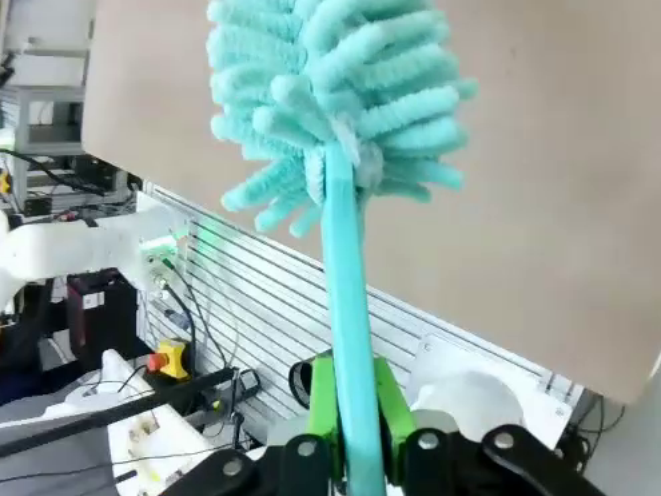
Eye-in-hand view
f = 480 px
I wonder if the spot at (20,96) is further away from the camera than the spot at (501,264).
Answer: yes
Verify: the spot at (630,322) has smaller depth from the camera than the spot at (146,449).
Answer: yes
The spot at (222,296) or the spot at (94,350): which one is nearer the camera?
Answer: That's the spot at (222,296).
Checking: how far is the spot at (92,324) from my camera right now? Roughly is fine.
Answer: Maybe 216 centimetres.
